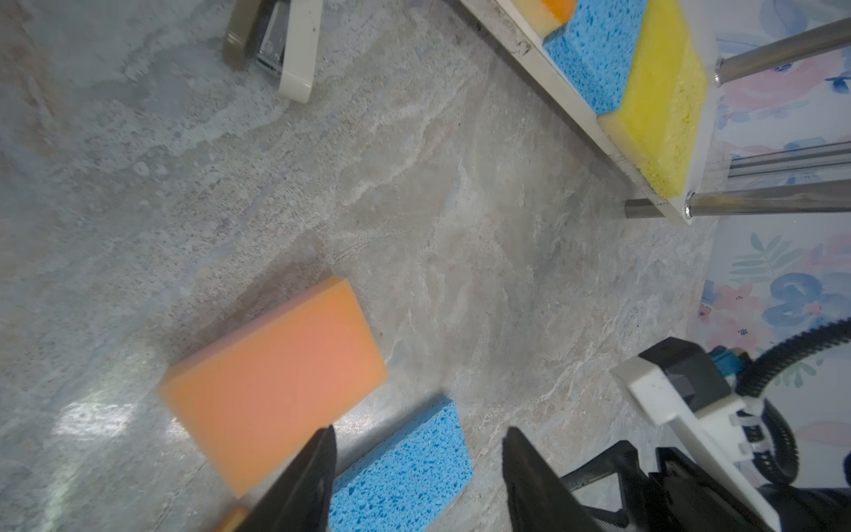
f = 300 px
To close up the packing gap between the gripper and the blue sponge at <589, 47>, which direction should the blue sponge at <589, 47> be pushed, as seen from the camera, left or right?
Left.
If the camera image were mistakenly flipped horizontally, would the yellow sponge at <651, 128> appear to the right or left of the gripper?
Left.
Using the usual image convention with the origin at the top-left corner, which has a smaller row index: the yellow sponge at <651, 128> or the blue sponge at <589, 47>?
The blue sponge.
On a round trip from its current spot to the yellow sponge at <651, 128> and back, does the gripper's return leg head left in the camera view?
Yes.
